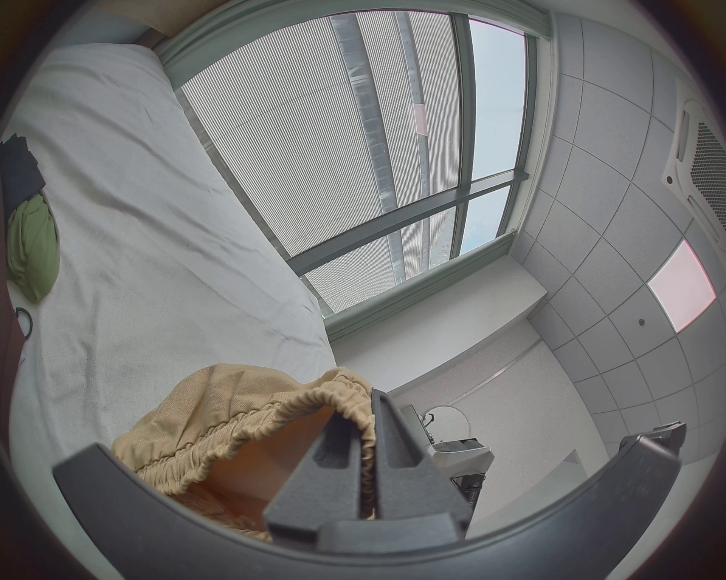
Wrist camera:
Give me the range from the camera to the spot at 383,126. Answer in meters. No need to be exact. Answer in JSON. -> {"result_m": 1.0}
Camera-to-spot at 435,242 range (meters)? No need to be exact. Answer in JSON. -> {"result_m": 1.9}
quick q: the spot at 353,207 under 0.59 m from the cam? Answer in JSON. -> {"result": false}
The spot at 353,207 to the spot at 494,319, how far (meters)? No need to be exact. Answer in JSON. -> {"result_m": 2.0}
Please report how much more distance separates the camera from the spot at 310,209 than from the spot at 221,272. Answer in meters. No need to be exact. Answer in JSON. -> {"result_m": 0.7}
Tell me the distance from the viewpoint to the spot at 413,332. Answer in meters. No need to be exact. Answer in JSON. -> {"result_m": 2.2}
